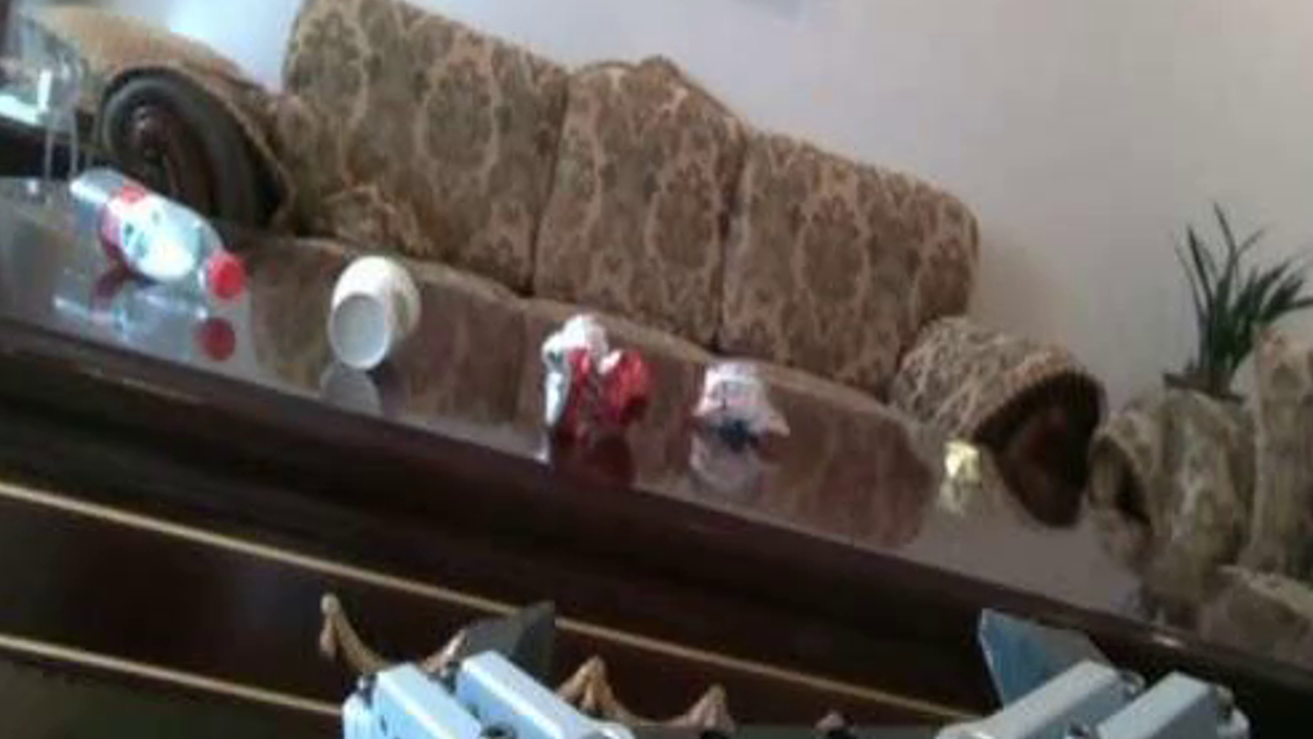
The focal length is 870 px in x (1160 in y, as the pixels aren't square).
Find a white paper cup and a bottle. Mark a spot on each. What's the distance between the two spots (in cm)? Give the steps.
White paper cup: at (374, 302), depth ≈ 82.6 cm
Bottle: at (145, 230), depth ≈ 89.7 cm
Gap in the image plane ≈ 27.7 cm
Depth gap = 89.7 - 82.6 = 7.1 cm
Straight-line distance = sqrt(gap in the image plane^2 + depth gap^2) = sqrt(27.7^2 + 7.1^2) = 28.6 cm
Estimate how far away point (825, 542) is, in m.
0.791
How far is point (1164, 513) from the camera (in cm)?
190.4
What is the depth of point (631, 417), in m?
0.883
